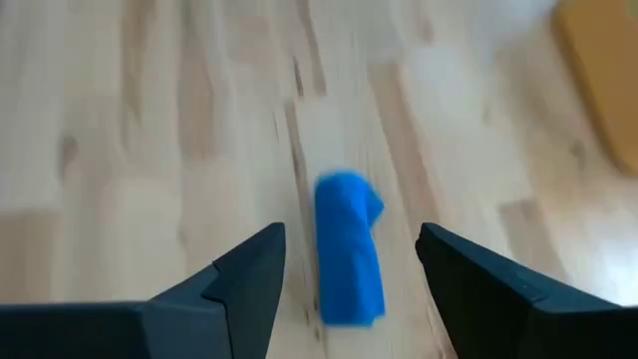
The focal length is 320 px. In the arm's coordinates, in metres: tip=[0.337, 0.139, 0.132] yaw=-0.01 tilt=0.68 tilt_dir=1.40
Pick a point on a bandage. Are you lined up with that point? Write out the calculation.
Bandage: at (349, 250)
Going straight down, the gripper lands at: (313, 262)
Gap right in the picture ≈ 0.021 m
Gap up in the picture ≈ 0.006 m
Picture right, in the arm's axes = (cos(yaw), sin(yaw)) = (cos(-0.01), sin(-0.01)) = (1.000, -0.010)
Picture up, in the arm's axes = (-sin(yaw), cos(yaw)) = (0.010, 1.000)
Move = gap right × picture right + gap up × picture up = 0.021 × (1.000, -0.010) + 0.006 × (0.010, 1.000) = (0.021, 0.006) m
Goal = tip + move = (0.337, 0.139) + (0.021, 0.006) = (0.358, 0.145) m
Length of the move = √(0.021² + 0.006²) = 0.022 m
Lined up (within 0.02 m)? 0.022 ≥ 0.02, so no
